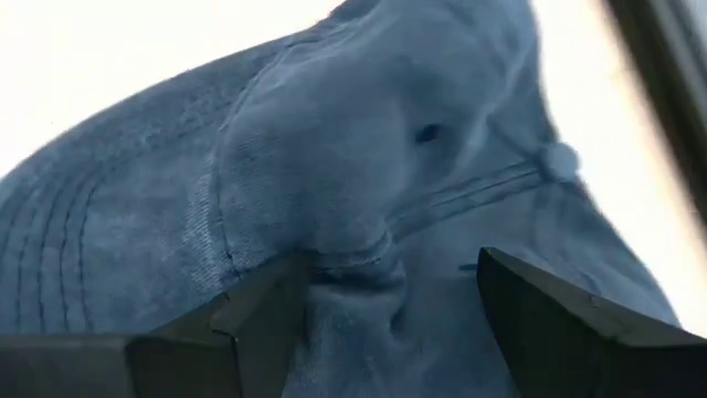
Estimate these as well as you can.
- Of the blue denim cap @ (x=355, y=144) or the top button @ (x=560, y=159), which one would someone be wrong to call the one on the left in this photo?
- The top button
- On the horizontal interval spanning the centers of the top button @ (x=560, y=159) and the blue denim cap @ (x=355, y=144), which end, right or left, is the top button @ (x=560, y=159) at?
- Right
